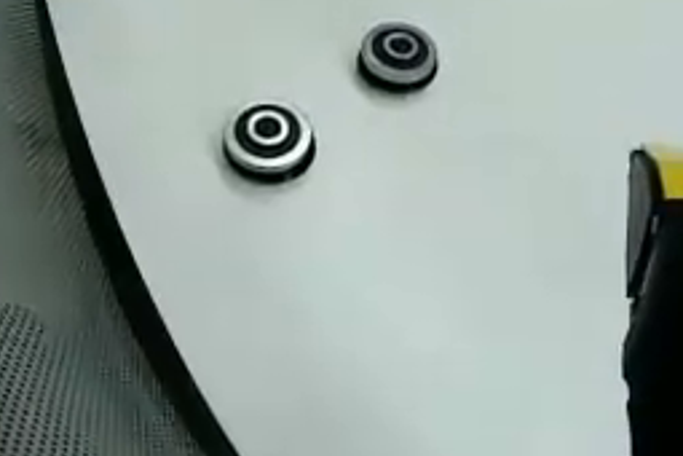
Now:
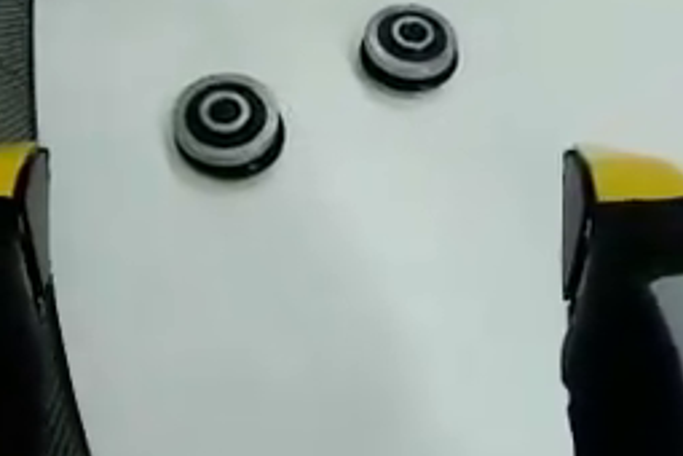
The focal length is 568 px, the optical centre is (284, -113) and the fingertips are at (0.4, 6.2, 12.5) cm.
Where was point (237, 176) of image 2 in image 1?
[280, 182]
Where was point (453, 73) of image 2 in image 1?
[436, 76]
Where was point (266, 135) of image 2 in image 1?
[303, 146]
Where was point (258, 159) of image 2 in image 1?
[296, 166]
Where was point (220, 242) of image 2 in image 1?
[279, 244]
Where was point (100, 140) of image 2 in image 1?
[151, 154]
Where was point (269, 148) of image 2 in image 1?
[304, 156]
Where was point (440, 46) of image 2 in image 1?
[423, 55]
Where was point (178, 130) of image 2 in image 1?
[227, 144]
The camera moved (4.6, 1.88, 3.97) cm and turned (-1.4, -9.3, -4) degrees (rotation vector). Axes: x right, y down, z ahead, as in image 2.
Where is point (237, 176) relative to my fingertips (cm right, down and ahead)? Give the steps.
In image 1: (280, 182)
Lens distortion: large, but it mostly cancels out here
Corrected for the turn = (280, 182) rotated by (1.4, 9.3, 4) degrees = (352, 169)
Parallax in x = 352 - 237 = 115 px
Pixels from centre = 352 - 284 = 68 px
Depth = (focal length · move right - pixels from centre · move ahead) / parallax = (568 · 4.6 - 68 · 3.97) / 115 = (2612.8 - 269.96) / 115 = 2342.84 / 115 = 20.4 cm
Right of the camera ≈ -1.9 cm
Down from the camera ≈ 11.5 cm
Offset = (right, down, depth) - fingertips = (-1.9, 11.5, 20.4) - (0.4, 6.2, 12.5) = (-2.3, 5.3, 7.9) cm
Would the fingertips close on that exact spot? no
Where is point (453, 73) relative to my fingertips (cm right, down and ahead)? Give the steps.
In image 1: (436, 76)
Lens distortion: large, but it mostly cancels out here
Corrected for the turn = (436, 76) rotated by (1.4, 9.3, 4) degrees = (524, 85)
Parallax in x = 524 - 453 = 71 px
Pixels from centre = 524 - 284 = 240 px
Depth = (focal length · move right - pixels from centre · move ahead) / parallax = (568 · 4.6 - 240 · 3.97) / 71 = (2612.8 - 952.8) / 71 = 1660 / 71 = 23.4 cm
Right of the camera ≈ 7.5 cm
Down from the camera ≈ 8.3 cm
Offset = (right, down, depth) - fingertips = (7.5, 8.3, 23.4) - (0.4, 6.2, 12.5) = (7.1, 2.1, 10.9) cm
Would the fingertips close on that exact spot? no
